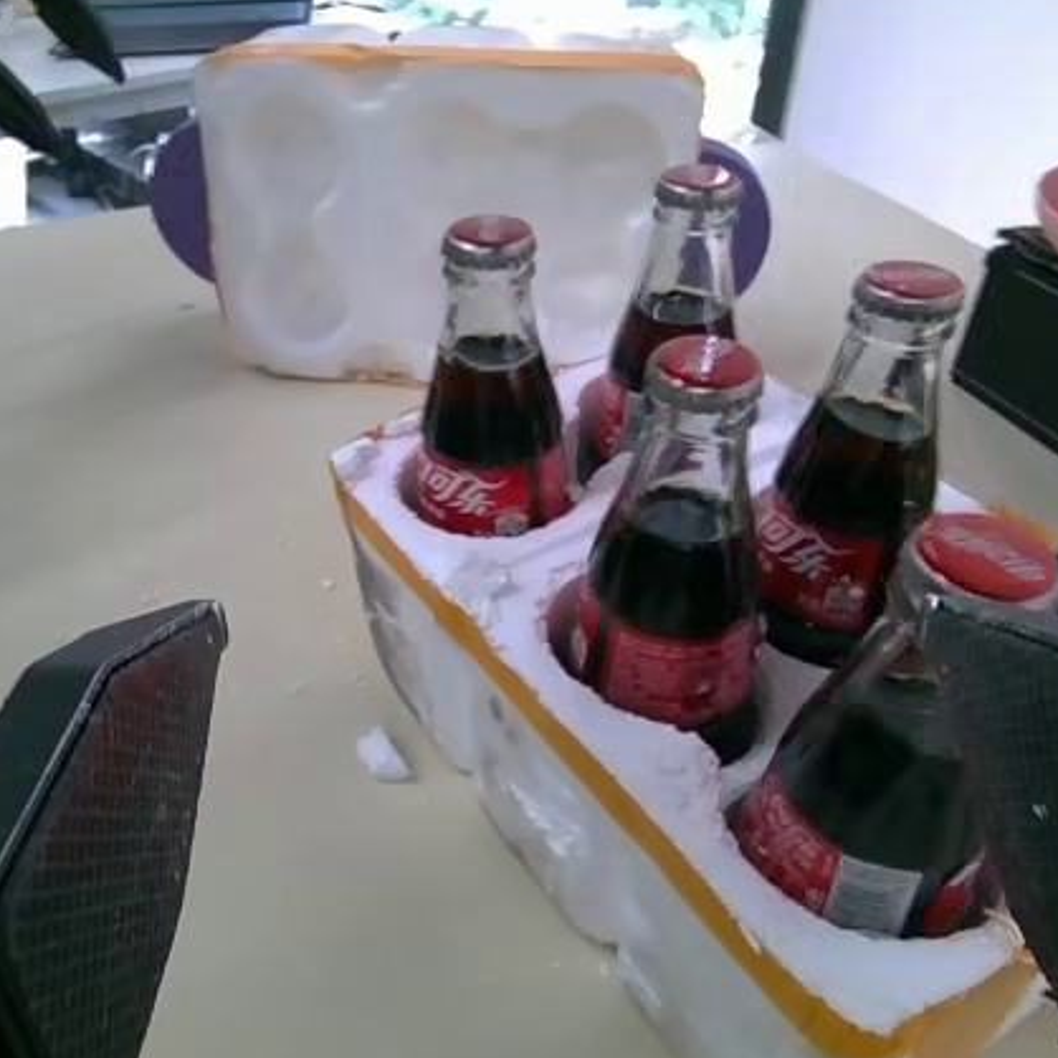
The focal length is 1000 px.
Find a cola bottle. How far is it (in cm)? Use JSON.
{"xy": [856, 479], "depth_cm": 27.4}
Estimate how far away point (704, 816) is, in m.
0.231
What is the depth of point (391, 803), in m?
0.357
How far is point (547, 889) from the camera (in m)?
0.315
